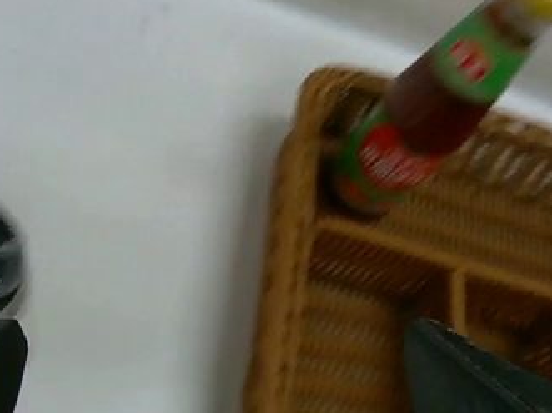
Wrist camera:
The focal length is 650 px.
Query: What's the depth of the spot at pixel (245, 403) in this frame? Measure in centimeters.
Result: The camera is 34.3 centimeters from the spot at pixel (245, 403).
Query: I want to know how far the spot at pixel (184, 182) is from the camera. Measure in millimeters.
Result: Maybe 416 millimeters.
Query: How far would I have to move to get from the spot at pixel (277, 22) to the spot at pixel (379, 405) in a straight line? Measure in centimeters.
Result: Estimated: 30.4 centimeters.
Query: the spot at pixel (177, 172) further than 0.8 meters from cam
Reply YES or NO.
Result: NO
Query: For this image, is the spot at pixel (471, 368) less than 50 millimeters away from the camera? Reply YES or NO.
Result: NO
